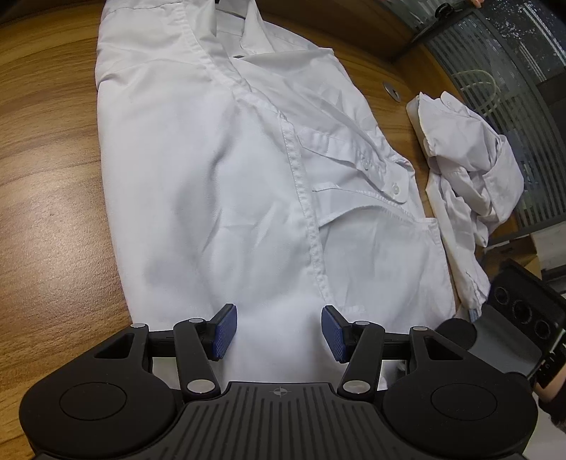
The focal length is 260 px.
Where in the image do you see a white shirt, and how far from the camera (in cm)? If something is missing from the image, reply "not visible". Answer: <226, 184>, 17 cm
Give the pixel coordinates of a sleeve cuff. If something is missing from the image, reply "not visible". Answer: <393, 184>
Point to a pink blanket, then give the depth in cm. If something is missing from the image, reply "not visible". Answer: not visible
